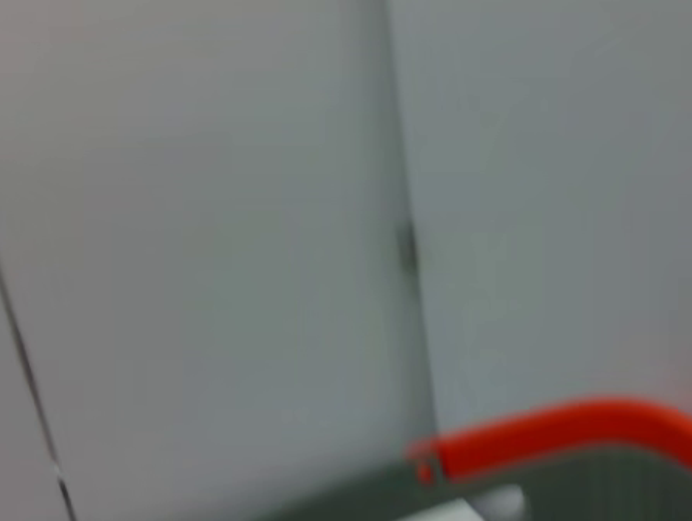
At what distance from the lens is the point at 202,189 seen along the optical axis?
2.228ft

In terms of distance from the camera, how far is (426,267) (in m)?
0.750

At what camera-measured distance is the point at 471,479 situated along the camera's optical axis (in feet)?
1.582

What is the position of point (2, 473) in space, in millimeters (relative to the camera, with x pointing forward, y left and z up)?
(678, 243, -151)

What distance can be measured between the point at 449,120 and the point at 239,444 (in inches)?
12.02

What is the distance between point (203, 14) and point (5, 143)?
15.5 centimetres

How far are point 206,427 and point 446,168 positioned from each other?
273 mm

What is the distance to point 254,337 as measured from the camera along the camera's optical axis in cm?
72.8

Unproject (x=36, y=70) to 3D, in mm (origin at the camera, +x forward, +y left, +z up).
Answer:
(616, 196, 120)

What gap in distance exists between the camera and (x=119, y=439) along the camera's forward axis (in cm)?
70.7

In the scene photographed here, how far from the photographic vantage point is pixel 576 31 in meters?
0.511

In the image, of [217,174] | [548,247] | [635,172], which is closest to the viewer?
[635,172]

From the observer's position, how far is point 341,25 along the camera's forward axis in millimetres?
687

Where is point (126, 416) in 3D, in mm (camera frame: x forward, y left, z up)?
(704, 163, -116)

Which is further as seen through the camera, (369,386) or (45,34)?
(369,386)

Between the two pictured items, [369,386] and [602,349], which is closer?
[602,349]

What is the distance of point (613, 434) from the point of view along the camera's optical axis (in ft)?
1.619

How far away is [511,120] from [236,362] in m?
0.287

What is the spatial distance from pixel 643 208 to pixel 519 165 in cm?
11.6

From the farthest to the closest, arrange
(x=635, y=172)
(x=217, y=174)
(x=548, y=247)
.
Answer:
(x=217, y=174) → (x=548, y=247) → (x=635, y=172)

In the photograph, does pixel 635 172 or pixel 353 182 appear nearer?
pixel 635 172

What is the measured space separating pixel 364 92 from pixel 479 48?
12.4cm

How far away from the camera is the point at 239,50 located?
2.177 feet
